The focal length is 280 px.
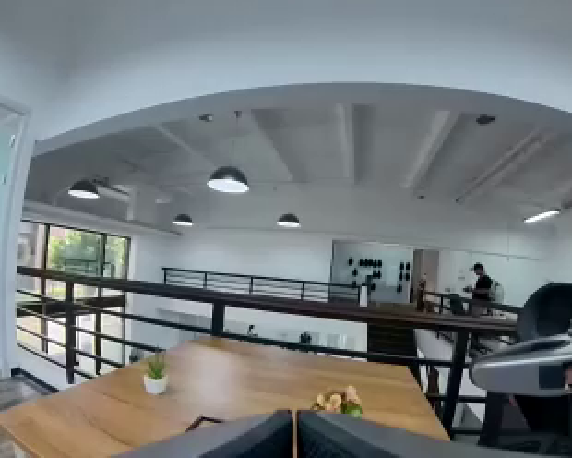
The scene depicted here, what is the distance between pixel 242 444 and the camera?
71 mm

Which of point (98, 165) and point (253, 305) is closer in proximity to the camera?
point (253, 305)

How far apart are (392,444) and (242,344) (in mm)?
1253

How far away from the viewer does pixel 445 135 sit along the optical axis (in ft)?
11.816

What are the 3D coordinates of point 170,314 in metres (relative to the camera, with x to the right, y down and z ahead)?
(-2.800, 2.008, 6.185)

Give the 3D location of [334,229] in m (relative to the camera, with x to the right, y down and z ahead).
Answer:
(1.060, 0.006, 6.013)

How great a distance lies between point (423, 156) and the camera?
4.382 m

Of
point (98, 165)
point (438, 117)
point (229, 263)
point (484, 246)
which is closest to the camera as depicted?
point (438, 117)

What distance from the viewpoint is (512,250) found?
4947mm

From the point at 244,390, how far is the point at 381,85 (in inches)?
60.94

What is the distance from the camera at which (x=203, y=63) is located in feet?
5.609

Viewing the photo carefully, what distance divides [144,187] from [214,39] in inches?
176.33

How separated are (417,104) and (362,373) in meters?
1.446

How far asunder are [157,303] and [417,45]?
6.866 m

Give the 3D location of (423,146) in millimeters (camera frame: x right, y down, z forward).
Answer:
(2165, -1360, 4183)

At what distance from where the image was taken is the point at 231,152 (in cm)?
506.5

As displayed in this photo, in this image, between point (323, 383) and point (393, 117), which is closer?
point (323, 383)

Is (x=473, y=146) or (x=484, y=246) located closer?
(x=473, y=146)

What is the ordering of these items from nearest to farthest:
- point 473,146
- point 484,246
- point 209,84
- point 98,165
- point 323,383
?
point 323,383, point 209,84, point 473,146, point 98,165, point 484,246

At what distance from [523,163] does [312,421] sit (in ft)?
17.609

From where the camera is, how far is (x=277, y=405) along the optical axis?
657 millimetres

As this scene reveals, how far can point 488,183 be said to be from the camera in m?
4.457

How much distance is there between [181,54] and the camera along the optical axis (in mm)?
1795
